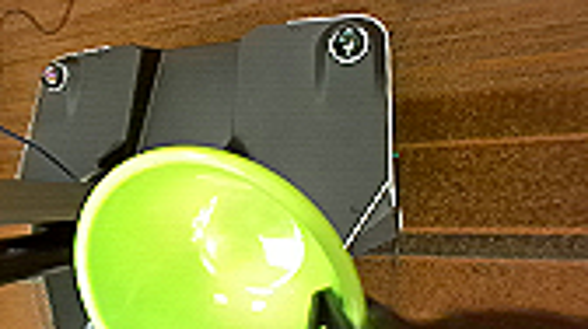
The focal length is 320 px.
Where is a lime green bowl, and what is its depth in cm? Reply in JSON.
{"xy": [211, 250], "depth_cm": 15.5}
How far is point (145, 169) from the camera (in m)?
0.124
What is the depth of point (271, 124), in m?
0.451
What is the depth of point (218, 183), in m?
0.144
